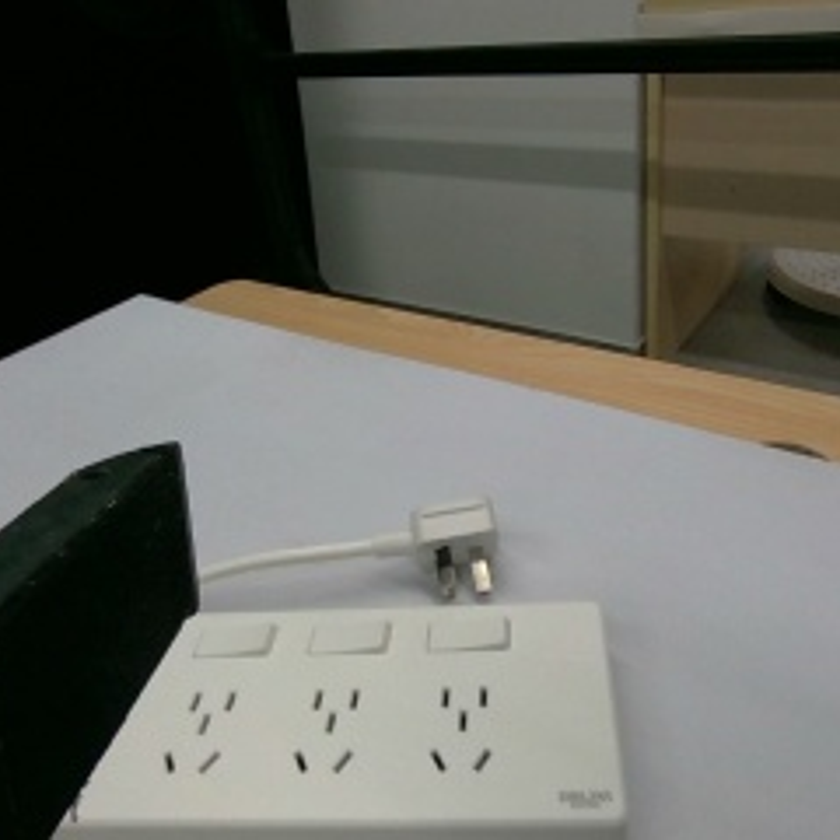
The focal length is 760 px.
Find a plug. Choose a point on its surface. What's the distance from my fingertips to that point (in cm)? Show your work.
Where the fingertips would meet: pixel (527, 463), depth ≈ 11.2 cm
Plug: pixel (456, 533), depth ≈ 31.6 cm
Forward = object depth - fingertip depth = 31.6 - 11.2 = 20.4 cm
Right of the fingertips ≈ -1.3 cm
Down from the fingertips ≈ 4.1 cm
Straight-line distance = sqrt(forward^2 + right^2 + down^2) = sqrt(20.4^2 + (-1.3)^2 + 4.1^2) = 20.8 cm
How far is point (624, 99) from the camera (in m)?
1.434
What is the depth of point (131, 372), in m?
0.548
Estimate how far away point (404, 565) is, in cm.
34.7
